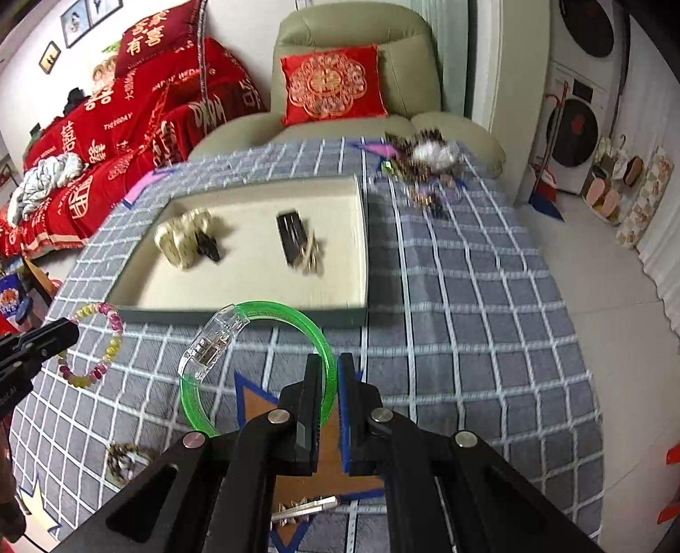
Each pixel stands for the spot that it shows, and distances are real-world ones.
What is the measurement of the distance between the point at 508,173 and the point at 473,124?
0.567m

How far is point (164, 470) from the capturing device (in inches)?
1.67

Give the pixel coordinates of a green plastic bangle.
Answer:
[285, 313]

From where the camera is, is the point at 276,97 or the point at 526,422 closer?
the point at 526,422

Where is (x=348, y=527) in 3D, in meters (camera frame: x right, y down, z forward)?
(0.009, 0.171, 0.130)

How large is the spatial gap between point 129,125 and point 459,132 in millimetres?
1829

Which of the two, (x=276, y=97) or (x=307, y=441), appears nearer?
(x=307, y=441)

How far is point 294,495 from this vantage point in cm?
14.7

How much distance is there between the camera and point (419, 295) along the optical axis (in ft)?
0.839

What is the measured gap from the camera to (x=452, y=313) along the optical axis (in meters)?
0.241

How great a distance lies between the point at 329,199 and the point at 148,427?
1.138 ft

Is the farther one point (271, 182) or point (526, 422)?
point (271, 182)

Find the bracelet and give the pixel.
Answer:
(98, 342)

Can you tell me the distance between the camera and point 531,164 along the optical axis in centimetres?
116.3

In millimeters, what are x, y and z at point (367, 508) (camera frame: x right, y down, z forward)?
(21, 158, 138)

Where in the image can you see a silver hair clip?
[305,509]

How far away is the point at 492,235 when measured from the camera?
0.313 meters

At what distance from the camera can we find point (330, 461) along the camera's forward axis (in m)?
0.164

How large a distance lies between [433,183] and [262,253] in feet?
0.893

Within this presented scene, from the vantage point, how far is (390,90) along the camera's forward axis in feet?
3.108
